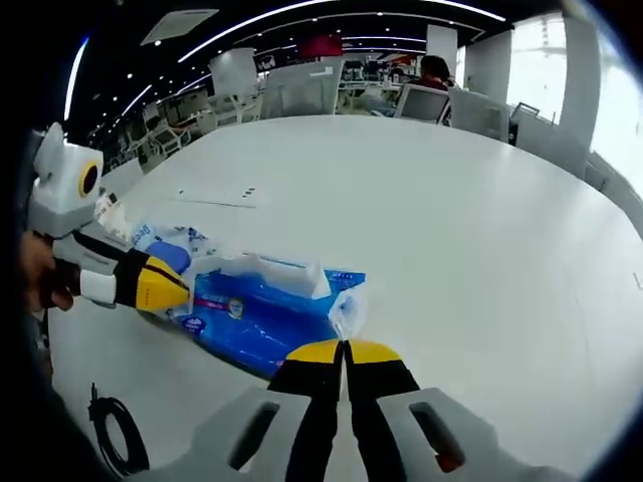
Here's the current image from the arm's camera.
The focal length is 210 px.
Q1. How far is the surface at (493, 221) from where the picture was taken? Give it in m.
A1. Along the camera's viewing axis, the surface at (493, 221) is 0.245 metres out.

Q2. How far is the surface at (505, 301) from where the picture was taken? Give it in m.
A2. Along the camera's viewing axis, the surface at (505, 301) is 0.162 metres out.

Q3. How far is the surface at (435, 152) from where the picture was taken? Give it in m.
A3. Along the camera's viewing axis, the surface at (435, 152) is 0.414 metres out.

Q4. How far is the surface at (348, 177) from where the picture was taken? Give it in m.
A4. Along the camera's viewing axis, the surface at (348, 177) is 0.329 metres out.

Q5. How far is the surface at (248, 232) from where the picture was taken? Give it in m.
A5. Along the camera's viewing axis, the surface at (248, 232) is 0.246 metres out.

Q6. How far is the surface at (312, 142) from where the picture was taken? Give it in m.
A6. Along the camera's viewing axis, the surface at (312, 142) is 0.469 metres out.

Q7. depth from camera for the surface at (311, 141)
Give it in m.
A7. The surface at (311, 141) sits 0.477 metres from the camera.

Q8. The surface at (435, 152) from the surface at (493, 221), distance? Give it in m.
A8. Going straight from the surface at (435, 152) to the surface at (493, 221) covers 0.244 metres.

